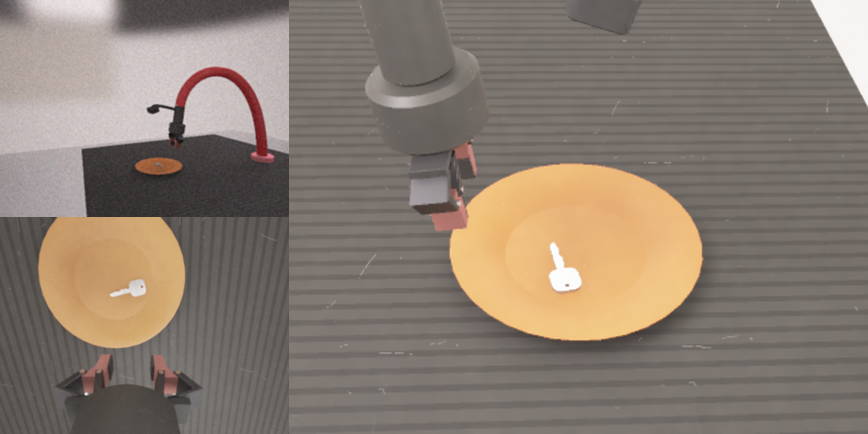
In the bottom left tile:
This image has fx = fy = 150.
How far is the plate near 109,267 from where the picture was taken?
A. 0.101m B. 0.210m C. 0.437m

B

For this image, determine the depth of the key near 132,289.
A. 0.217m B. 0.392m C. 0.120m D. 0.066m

A

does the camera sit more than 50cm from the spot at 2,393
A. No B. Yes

A

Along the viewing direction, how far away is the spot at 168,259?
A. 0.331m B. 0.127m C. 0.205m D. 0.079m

C

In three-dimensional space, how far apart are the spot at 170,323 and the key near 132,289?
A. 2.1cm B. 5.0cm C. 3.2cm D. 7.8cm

D

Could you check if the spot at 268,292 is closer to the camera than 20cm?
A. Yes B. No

B

